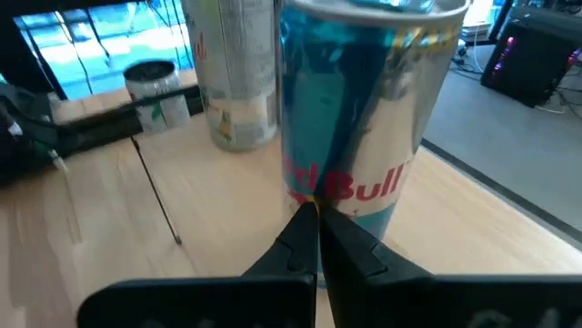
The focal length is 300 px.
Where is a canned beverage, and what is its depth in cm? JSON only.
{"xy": [368, 49], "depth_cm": 7.2}
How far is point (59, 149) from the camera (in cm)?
42.7
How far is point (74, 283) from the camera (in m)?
0.30
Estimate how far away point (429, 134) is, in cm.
192.0
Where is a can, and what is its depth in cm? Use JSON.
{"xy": [231, 24], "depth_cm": 16.9}
